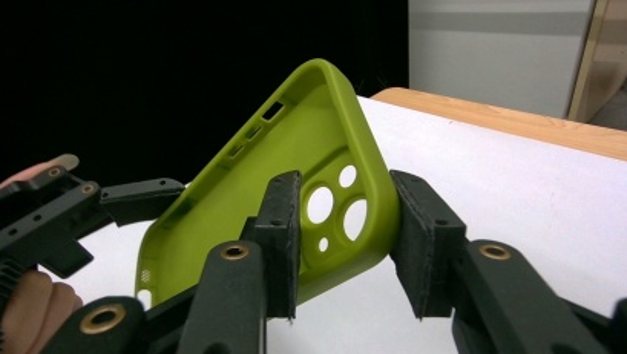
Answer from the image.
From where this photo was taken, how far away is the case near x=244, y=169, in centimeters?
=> Depth: 15.3 cm.
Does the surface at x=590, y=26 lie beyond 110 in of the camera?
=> no
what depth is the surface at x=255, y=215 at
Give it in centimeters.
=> Looks like 14.0 cm.
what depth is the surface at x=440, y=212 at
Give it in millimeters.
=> Its depth is about 75 mm.
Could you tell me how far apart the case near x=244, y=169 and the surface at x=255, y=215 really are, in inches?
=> Just about 1.0 in.
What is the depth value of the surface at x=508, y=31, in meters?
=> The camera is 1.279 m from the surface at x=508, y=31.
